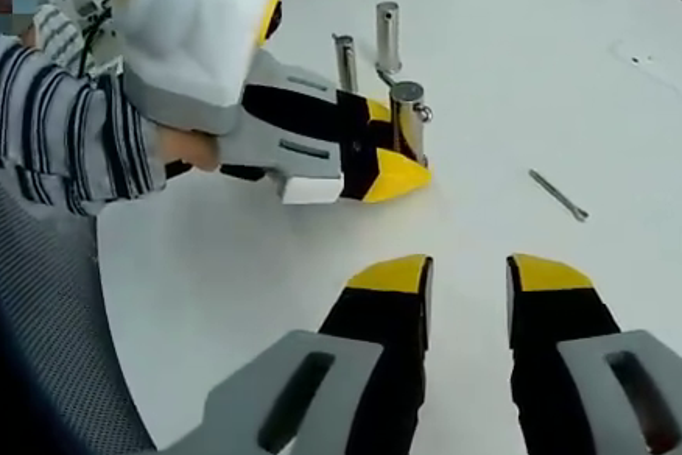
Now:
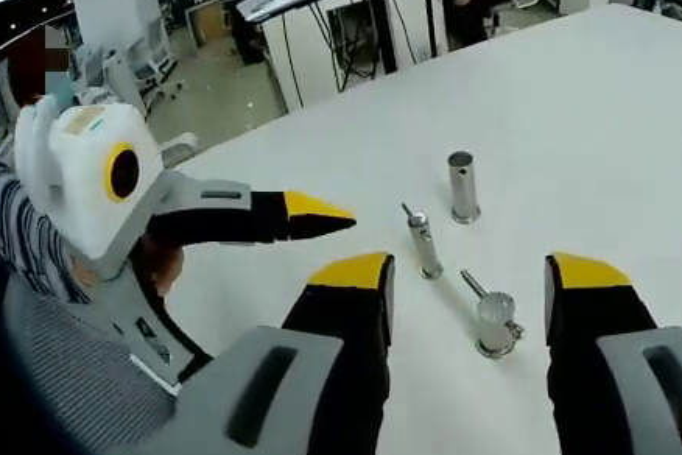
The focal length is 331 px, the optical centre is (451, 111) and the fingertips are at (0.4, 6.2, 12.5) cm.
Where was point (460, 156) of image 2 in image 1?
[386, 5]
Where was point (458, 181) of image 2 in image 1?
[383, 29]
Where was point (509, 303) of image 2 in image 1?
[418, 89]
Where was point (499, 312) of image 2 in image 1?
[407, 94]
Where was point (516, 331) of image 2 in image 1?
[424, 112]
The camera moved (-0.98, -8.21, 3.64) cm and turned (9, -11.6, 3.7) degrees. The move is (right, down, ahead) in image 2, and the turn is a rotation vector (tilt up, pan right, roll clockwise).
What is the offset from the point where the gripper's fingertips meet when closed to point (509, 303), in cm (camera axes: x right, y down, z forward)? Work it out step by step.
Same point in image 1: (418, 89)
Lens distortion: too large to triangulate
Depth by eye ≈ 14.6 cm
Right of the camera ≈ 2.9 cm
Down from the camera ≈ 9.7 cm
Offset = (right, down, depth) - fingertips = (2.9, 9.7, 14.6) - (0.4, 6.2, 12.5) = (2.5, 3.5, 2.1) cm
Would closing now pinch that exact spot? no
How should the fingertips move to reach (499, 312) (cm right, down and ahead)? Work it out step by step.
Same point in image 1: (407, 94)
Lens distortion: too large to triangulate
Depth by eye ≈ 14.3 cm
Right of the camera ≈ 2.4 cm
Down from the camera ≈ 10.1 cm
Offset = (right, down, depth) - fingertips = (2.4, 10.1, 14.3) - (0.4, 6.2, 12.5) = (2.0, 3.9, 1.8) cm
Would closing now pinch that exact spot? no
